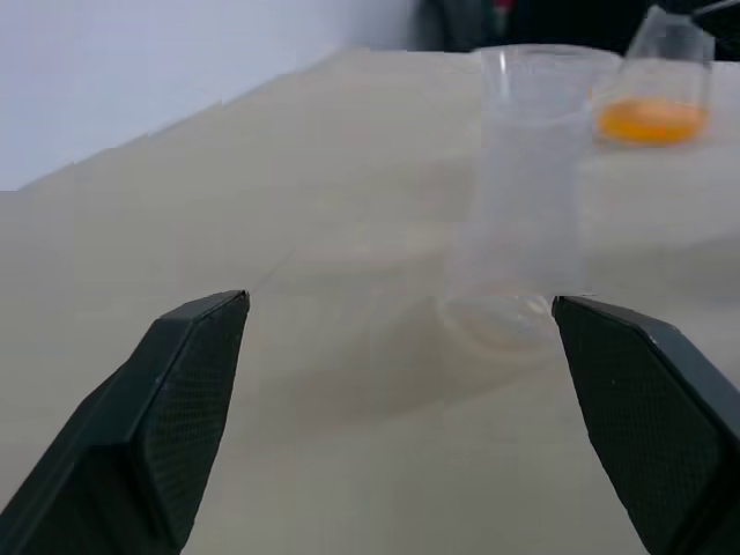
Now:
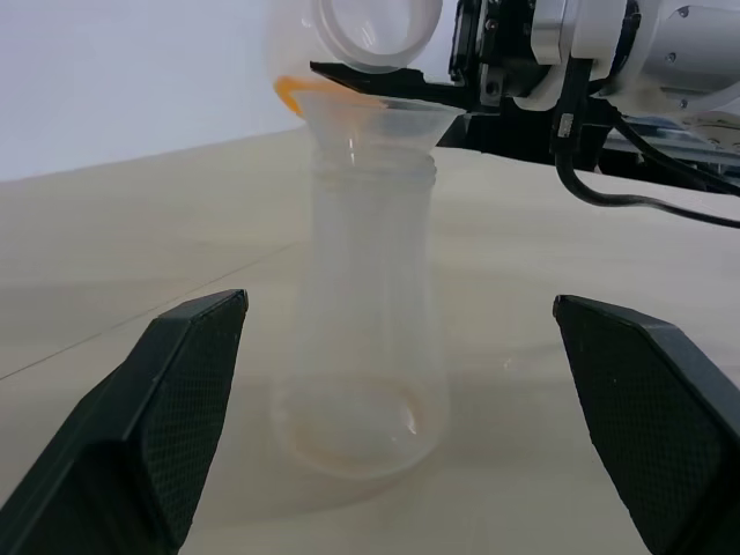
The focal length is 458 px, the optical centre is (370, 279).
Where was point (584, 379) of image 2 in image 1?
on the gripper
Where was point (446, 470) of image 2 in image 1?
hidden
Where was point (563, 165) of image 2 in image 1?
moved
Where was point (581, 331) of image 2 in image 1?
on the gripper
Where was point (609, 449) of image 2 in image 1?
on the gripper
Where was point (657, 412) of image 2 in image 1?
on the gripper
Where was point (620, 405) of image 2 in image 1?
on the gripper
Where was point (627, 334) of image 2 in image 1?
on the gripper
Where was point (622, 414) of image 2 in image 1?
on the gripper
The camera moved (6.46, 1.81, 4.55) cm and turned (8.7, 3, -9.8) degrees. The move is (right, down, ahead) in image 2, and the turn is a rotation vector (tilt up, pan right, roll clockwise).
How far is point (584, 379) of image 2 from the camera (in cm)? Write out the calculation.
In image 1: it moves with the camera, so can't triangulate
Depth ≈ 9.0 cm
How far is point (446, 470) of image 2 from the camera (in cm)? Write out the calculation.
In image 1: hidden, so can't triangulate
Depth ≈ 19.5 cm
